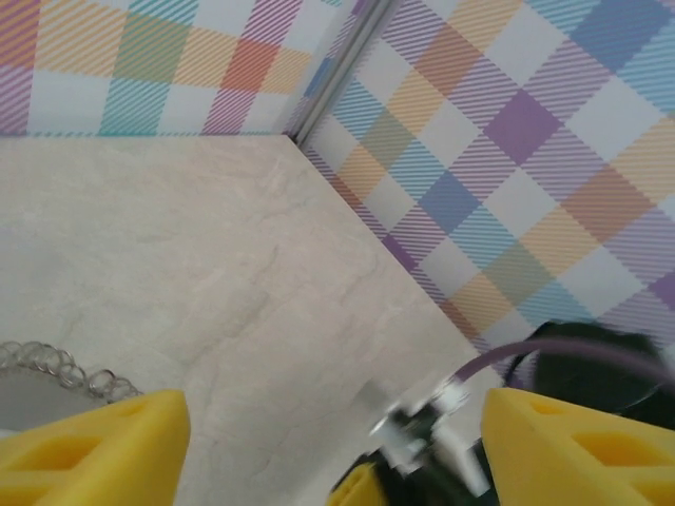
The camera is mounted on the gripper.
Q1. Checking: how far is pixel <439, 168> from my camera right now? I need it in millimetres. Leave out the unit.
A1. 766

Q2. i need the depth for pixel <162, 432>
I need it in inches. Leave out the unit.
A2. 3.2

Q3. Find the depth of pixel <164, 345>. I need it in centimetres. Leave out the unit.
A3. 41.6

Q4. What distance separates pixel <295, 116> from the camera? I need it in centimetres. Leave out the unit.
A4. 87.4

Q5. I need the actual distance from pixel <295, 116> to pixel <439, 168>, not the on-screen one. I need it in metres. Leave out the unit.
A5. 0.323

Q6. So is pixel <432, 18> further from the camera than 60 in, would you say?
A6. No.

